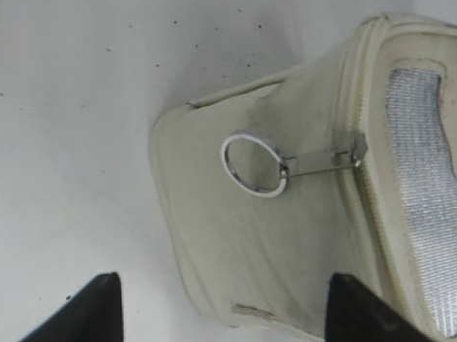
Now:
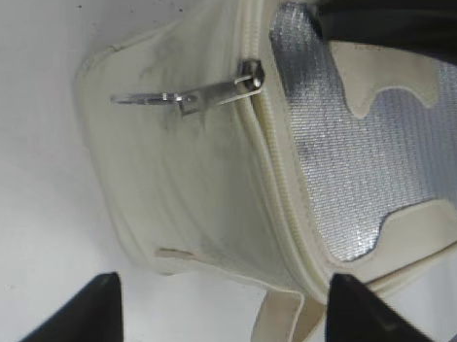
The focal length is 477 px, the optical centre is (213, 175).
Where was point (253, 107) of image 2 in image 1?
[354, 179]
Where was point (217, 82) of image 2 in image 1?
[315, 150]
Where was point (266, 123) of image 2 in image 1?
[367, 194]
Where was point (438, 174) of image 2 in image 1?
out of view
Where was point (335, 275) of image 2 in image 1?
on the gripper
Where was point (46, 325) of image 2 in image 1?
on the gripper
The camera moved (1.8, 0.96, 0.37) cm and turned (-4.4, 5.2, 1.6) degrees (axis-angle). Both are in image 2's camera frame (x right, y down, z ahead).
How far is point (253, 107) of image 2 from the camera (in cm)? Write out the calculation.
In image 1: (354, 179)
Lens distortion: small
With the camera's turn undone = (354, 179) rotated by (4.4, -5.2, -1.6) degrees = (308, 139)
Parallax in x = 308 - 253 = 55 px
Pixels from centre = 308 - 213 = 95 px
Depth = (focal length * move right - pixels from centre * move ahead) / parallax = (477 * 1.8 - 95 * 0.37) / 55 = (858.6 - 35.15) / 55 = 823.45 / 55 = 15.0 cm
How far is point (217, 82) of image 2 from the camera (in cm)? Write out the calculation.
In image 1: (315, 150)
Lens distortion: small
With the camera's turn undone = (315, 150) rotated by (4.4, -5.2, -1.6) degrees = (270, 111)
Parallax in x = 270 - 217 = 53 px
Pixels from centre = 270 - 213 = 57 px
Depth = (focal length * move right - pixels from centre * move ahead) / parallax = (477 * 1.8 - 57 * 0.37) / 53 = (858.6 - 21.09) / 53 = 837.51 / 53 = 15.8 cm
